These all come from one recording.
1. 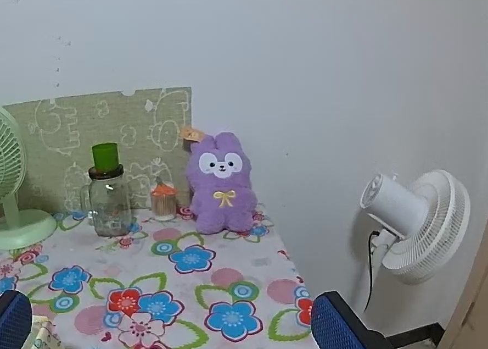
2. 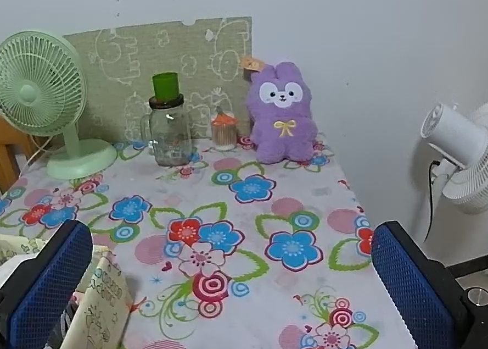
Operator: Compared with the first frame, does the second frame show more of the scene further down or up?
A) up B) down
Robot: B) down
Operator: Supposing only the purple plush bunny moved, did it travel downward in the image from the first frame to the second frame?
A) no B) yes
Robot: A) no
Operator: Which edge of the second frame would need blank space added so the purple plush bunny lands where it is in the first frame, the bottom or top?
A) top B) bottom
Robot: A) top
